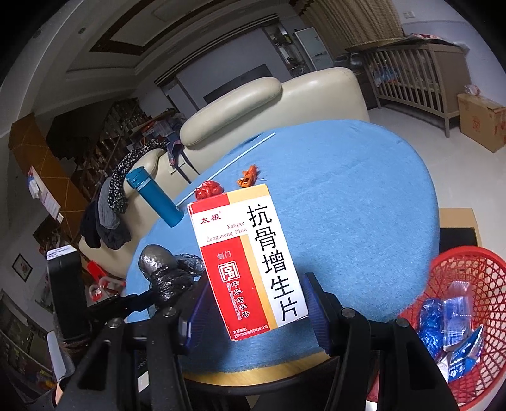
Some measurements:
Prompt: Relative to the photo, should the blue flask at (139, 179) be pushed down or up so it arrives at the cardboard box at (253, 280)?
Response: down

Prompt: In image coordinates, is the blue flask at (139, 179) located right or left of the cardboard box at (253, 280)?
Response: left

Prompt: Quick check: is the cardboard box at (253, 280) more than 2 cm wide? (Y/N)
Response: Y.

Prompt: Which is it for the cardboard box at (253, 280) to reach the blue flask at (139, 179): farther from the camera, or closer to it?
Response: farther

